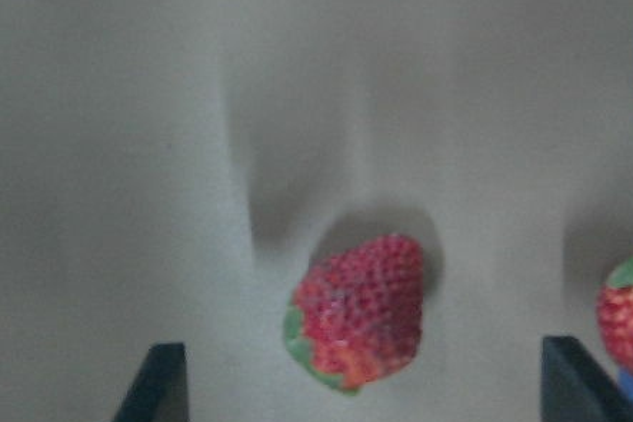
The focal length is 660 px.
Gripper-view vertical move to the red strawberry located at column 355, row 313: up
